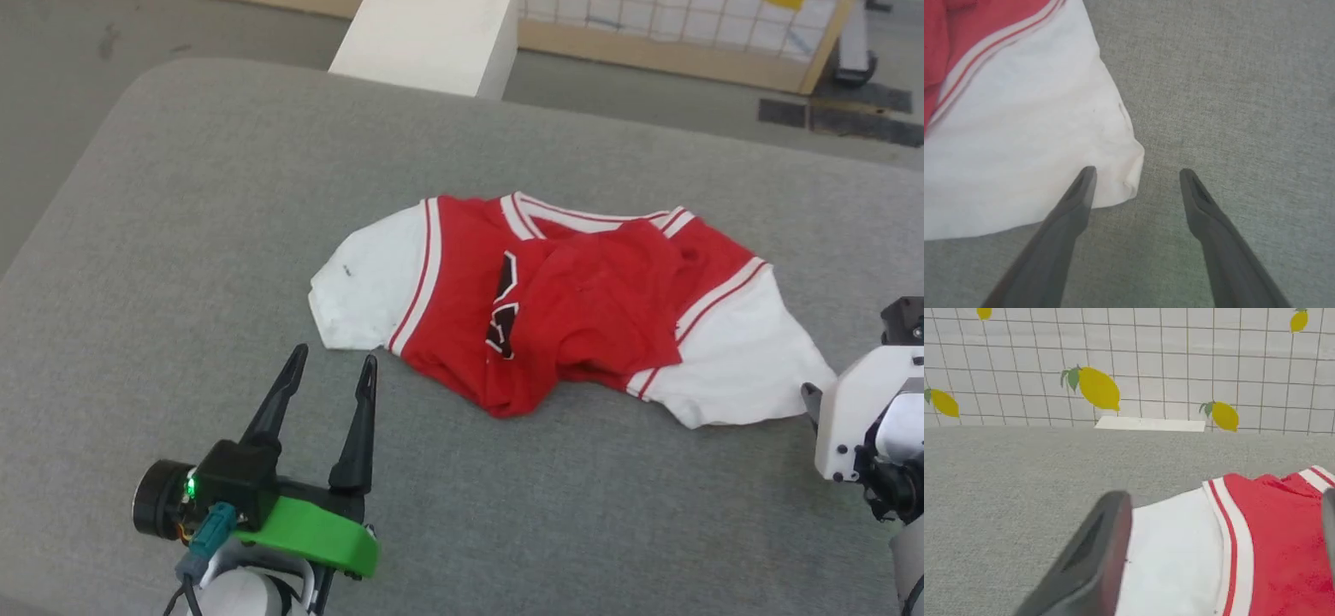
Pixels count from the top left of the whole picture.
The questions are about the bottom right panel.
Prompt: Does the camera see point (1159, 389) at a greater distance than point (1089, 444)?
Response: Yes.

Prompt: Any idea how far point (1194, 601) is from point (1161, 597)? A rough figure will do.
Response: Around 0.02 m, point to point.

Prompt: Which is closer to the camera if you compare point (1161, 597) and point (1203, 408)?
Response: point (1161, 597)

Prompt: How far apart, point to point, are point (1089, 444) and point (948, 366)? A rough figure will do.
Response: Straight line: 0.70 m.

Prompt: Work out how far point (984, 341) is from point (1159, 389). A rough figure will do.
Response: 0.35 m

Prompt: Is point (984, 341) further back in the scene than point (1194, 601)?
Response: Yes.

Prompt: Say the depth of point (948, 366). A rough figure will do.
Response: Depth: 1.04 m.

